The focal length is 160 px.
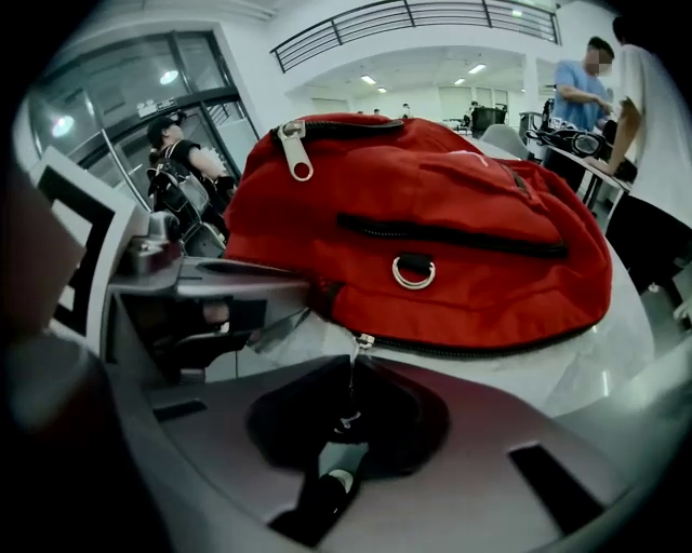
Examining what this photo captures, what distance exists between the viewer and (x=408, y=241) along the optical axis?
0.394 feet

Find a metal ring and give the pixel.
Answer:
(413, 272)

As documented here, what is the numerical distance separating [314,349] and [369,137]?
0.178 metres

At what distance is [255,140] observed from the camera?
8.306 feet

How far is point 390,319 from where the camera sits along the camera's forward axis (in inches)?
4.27

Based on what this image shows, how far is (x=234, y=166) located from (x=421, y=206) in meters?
3.711

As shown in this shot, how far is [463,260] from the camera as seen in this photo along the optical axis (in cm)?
11.4

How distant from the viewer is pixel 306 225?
123 millimetres

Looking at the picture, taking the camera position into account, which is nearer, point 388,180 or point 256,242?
point 388,180

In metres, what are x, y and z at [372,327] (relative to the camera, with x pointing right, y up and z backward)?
(0.014, -0.036, -0.110)

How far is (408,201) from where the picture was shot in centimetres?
10.0

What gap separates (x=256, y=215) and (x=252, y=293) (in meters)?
0.078

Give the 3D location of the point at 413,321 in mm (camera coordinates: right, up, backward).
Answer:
(41, -31, -104)

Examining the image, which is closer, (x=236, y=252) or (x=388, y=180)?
(x=388, y=180)

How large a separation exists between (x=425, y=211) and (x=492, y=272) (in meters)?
0.072

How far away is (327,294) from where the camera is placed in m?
0.125

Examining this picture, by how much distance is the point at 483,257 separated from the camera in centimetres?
10.8

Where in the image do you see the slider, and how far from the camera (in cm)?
[366,344], 11.2 cm

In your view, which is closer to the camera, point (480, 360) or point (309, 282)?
point (480, 360)
